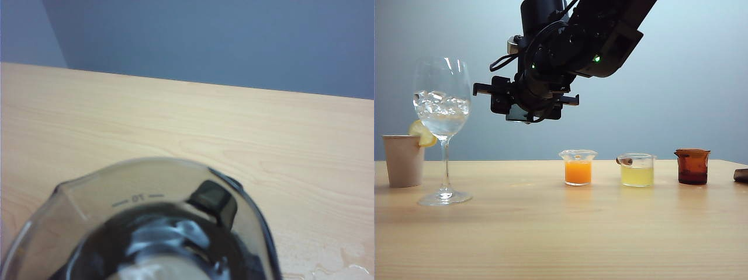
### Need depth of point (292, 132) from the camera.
37.9 cm

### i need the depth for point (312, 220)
26.2 cm

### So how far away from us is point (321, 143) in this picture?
35.3 cm

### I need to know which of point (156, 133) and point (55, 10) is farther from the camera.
Point (55, 10)

